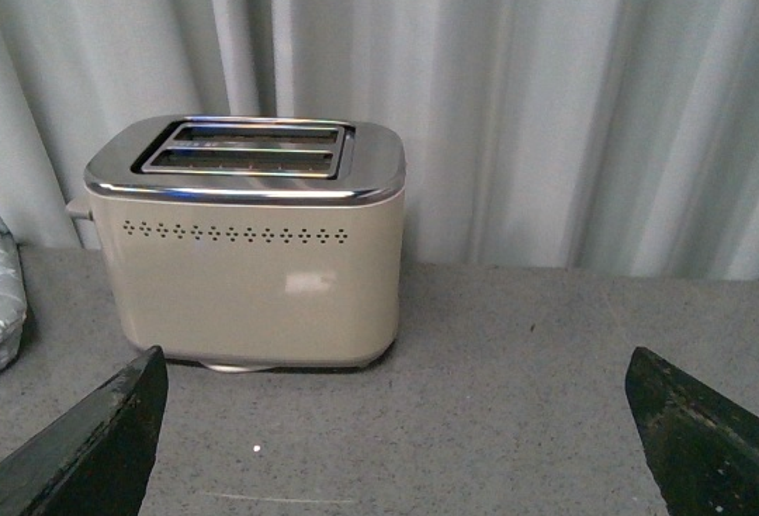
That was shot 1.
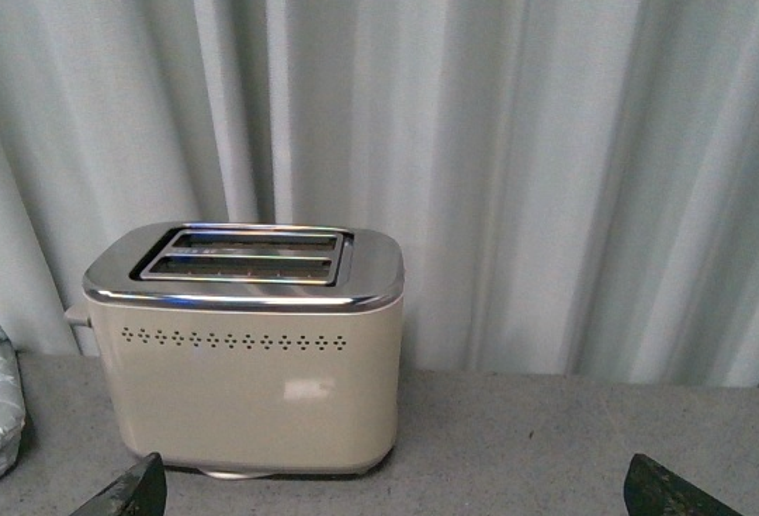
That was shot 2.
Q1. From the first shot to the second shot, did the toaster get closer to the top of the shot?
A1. no

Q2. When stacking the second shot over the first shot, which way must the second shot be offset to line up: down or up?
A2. up

